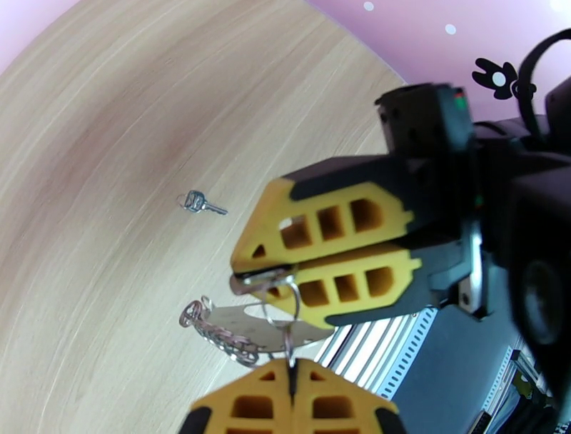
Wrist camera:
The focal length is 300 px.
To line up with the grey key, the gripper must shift left.
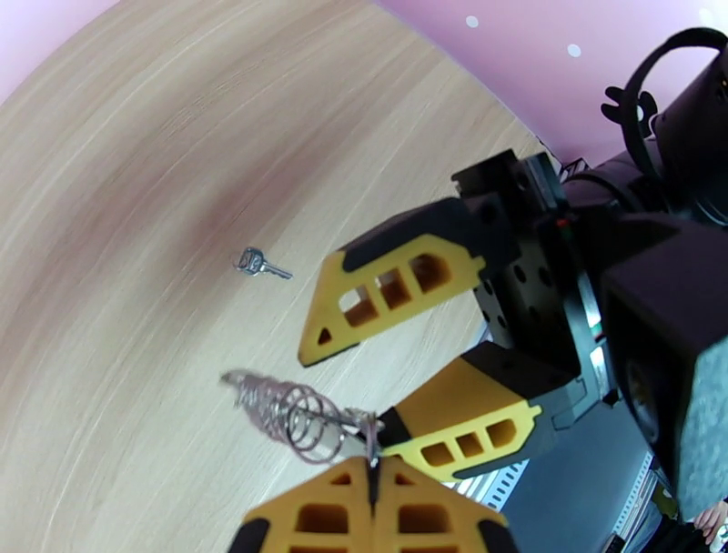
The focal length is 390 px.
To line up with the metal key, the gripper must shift left.
